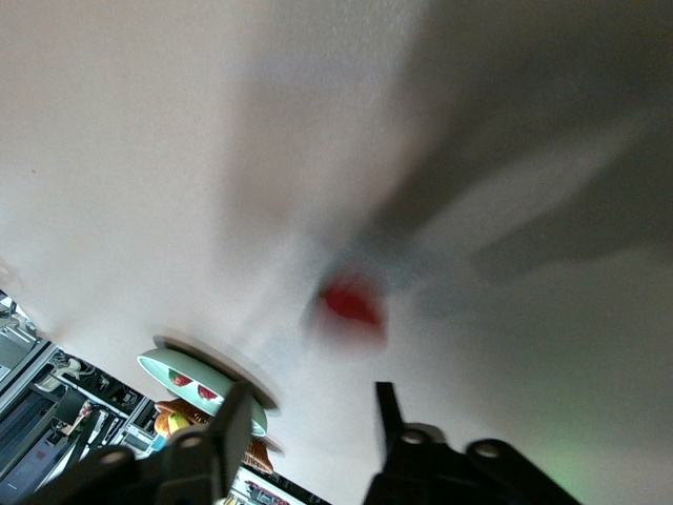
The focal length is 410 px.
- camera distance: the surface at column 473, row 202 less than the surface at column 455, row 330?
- yep
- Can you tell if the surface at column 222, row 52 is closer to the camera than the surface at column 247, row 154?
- yep
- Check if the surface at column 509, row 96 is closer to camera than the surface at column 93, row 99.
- yep
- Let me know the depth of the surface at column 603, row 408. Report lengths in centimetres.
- Around 19.6 cm.
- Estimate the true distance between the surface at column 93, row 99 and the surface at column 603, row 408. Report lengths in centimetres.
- The distance is about 28.6 cm.
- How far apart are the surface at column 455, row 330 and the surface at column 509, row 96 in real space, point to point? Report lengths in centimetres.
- My estimate is 12.4 cm.
